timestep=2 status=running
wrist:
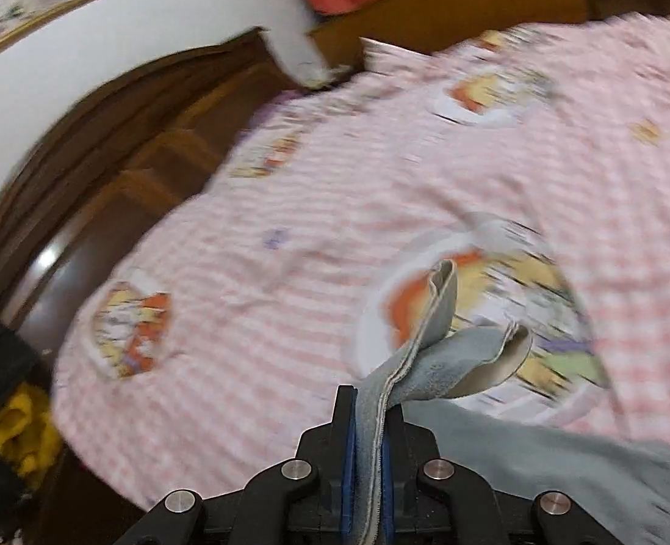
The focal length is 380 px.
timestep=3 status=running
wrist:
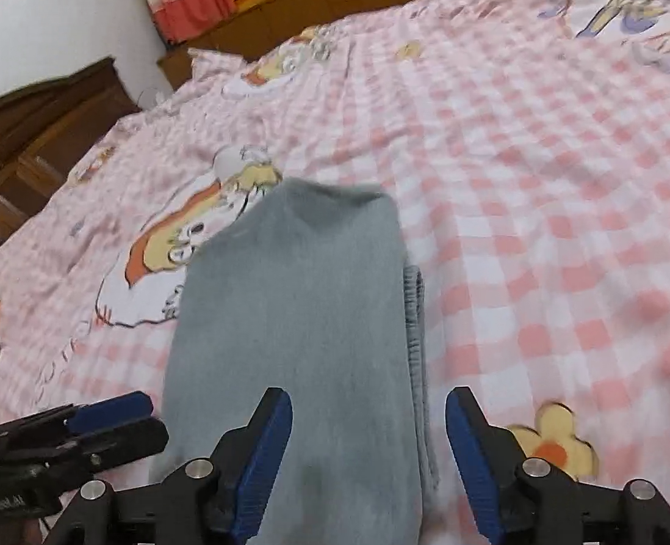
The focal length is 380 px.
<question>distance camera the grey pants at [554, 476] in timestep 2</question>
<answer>The camera is 21.5 cm from the grey pants at [554, 476] in timestep 2.</answer>
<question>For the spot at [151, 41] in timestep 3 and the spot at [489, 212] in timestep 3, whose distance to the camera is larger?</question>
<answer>The spot at [151, 41] in timestep 3 is more distant.</answer>
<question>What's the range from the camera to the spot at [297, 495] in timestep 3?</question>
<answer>The depth is 13.2 cm.</answer>
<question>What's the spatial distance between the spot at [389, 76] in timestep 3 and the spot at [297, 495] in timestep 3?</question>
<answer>About 49.3 cm apart.</answer>
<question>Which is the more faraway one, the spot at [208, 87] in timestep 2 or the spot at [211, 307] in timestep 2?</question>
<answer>Farther: the spot at [208, 87] in timestep 2</answer>
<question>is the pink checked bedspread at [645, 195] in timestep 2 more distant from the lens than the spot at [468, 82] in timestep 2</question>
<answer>No</answer>
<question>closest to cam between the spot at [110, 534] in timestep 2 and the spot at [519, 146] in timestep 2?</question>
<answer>The spot at [519, 146] in timestep 2, it seems.</answer>
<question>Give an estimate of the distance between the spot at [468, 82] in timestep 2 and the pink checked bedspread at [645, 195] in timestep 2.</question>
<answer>About 52.3 cm.</answer>
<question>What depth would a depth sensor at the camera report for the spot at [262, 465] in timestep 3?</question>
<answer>The spot at [262, 465] in timestep 3 sits about 8.4 cm away.</answer>
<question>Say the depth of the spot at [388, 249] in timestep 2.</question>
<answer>About 55.0 cm from the camera.</answer>
